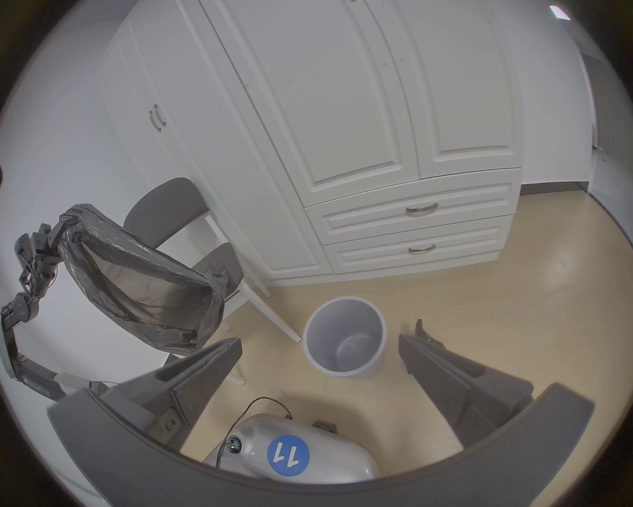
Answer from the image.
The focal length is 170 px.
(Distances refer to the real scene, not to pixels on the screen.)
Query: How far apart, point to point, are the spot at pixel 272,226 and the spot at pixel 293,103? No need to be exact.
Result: 46 centimetres.
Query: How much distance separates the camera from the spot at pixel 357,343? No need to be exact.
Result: 60 centimetres.
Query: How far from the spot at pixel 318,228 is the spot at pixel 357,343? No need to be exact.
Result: 47 centimetres.
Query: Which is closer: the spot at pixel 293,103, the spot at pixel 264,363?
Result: The spot at pixel 293,103.
